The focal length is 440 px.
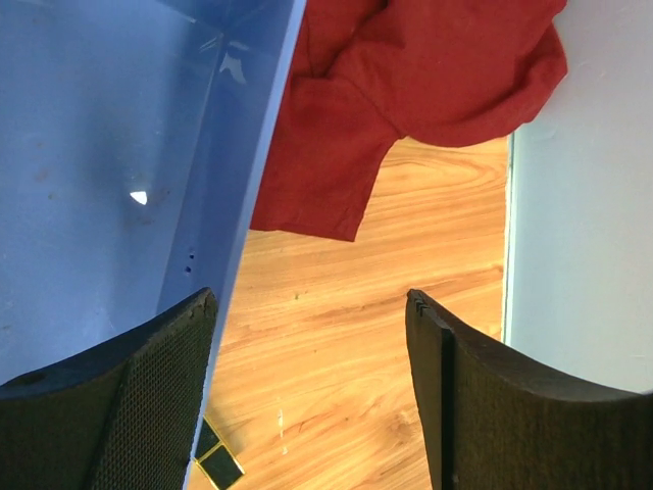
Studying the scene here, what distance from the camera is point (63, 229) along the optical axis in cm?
18.8

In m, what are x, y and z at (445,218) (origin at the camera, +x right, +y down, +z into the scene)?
(0.118, -0.026, 0.436)

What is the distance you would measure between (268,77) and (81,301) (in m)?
0.129

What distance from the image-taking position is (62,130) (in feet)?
0.598

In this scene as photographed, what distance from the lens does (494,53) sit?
0.430m

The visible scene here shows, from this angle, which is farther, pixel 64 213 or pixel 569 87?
pixel 569 87

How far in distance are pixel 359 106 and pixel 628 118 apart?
0.310 metres

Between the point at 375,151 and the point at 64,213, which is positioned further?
the point at 375,151

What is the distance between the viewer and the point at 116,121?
193 millimetres

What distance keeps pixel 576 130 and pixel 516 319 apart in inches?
10.11

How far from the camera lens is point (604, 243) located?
48.9cm

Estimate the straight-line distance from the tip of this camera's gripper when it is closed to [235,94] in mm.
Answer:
97

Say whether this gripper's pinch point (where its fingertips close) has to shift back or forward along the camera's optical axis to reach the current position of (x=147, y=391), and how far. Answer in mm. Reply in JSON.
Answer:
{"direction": "back", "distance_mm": 58}

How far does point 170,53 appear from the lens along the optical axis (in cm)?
20.1

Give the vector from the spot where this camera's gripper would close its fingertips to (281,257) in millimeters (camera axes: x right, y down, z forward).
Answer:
(-30, -9, 194)

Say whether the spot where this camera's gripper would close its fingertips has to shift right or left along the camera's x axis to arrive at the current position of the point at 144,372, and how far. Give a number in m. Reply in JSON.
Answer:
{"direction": "left", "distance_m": 0.032}

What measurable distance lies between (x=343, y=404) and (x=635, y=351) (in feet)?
1.105

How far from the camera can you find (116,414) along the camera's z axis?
78mm

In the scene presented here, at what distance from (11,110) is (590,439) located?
21.1 centimetres

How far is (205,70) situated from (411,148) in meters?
0.233

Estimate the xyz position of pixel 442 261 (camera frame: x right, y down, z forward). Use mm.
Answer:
(117, 17, 443)

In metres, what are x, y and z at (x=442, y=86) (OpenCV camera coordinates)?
(0.104, -0.142, 0.390)

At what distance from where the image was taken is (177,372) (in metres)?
0.108

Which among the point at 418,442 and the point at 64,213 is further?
the point at 418,442

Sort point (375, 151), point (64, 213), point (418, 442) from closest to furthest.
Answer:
point (64, 213)
point (375, 151)
point (418, 442)

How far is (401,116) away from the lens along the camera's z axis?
36.6 cm

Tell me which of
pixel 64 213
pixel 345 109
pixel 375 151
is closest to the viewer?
pixel 64 213
